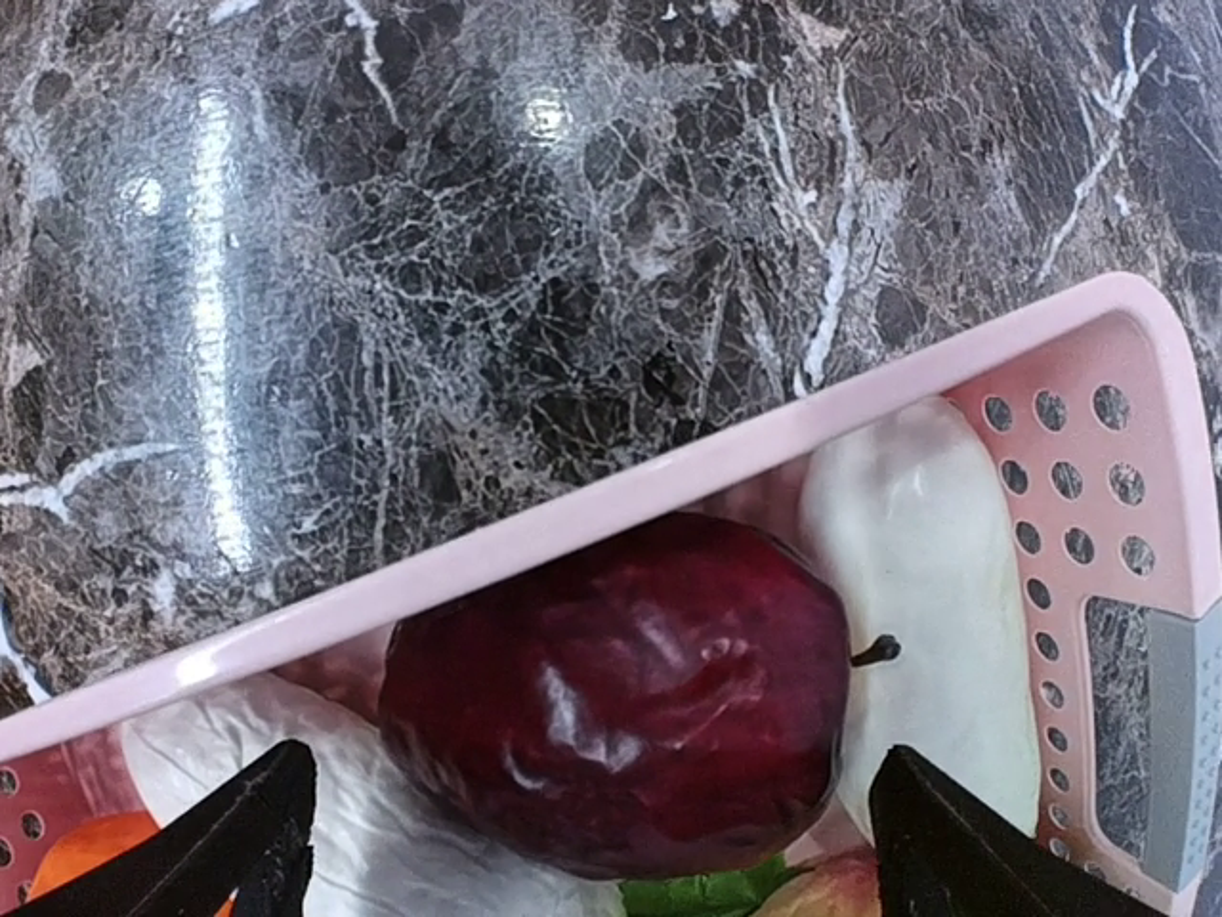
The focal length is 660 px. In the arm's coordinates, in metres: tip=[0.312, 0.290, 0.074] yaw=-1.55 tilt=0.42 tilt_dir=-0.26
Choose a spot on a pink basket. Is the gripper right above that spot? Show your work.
Pink basket: at (1093, 362)
Going straight down, the gripper lands at: (595, 791)
Error right in the image ≈ 0.086 m
Error up in the image ≈ 0.068 m
Image right, in the arm's axes = (cos(yaw), sin(yaw)) = (cos(-1.55), sin(-1.55)) = (0.021, -1.000)
Image up, in the arm's axes = (-sin(yaw), cos(yaw)) = (1.000, 0.021)
Move = error right × image right + error up × image up = 0.086 × (0.021, -1.000) + 0.068 × (1.000, 0.021) = (0.070, -0.085) m
New position = tip + move = (0.312, 0.290) + (0.070, -0.085) = (0.382, 0.205) m
Distance to move = √(0.070² + (-0.085)²) = 0.110 m
Lined up (within 0.02 m)? 0.110 ≥ 0.02, so no
